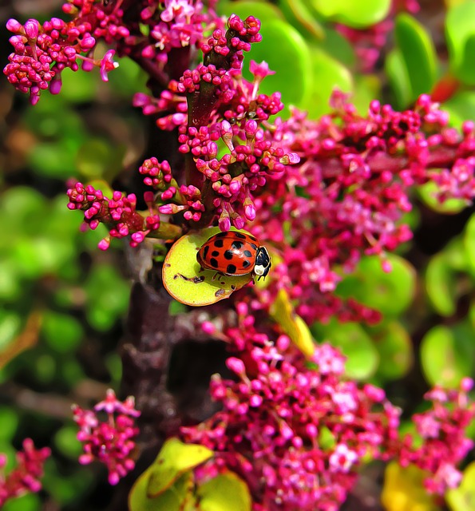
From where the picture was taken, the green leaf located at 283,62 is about 9.7 cm away.
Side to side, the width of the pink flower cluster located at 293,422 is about 1.7 cm.
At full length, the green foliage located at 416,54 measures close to 1.0 cm.
